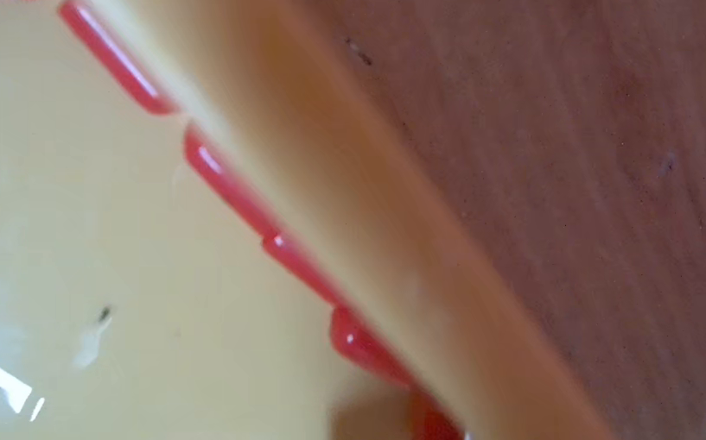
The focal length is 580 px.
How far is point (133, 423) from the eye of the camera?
0.104 m

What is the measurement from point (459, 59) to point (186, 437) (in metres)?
0.075

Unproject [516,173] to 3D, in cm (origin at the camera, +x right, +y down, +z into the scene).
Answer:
(2.8, -0.8, 9.6)

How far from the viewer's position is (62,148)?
0.285 ft

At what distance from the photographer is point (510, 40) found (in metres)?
0.088

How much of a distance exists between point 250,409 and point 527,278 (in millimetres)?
53

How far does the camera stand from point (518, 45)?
88 mm

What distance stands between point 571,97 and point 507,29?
0.016 metres

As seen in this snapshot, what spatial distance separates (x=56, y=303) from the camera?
0.095m

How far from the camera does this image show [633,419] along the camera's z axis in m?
0.119

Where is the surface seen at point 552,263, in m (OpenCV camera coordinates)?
(0.037, 0.007, 0.103)

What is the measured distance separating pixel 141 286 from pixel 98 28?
37 millimetres

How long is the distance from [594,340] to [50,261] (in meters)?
0.094

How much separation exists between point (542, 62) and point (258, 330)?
0.204ft

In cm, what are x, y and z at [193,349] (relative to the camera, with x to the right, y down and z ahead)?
(-2.5, 1.9, 10.0)

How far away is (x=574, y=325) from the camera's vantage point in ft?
0.357

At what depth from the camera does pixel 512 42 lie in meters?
0.088

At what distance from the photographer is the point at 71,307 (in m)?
0.096
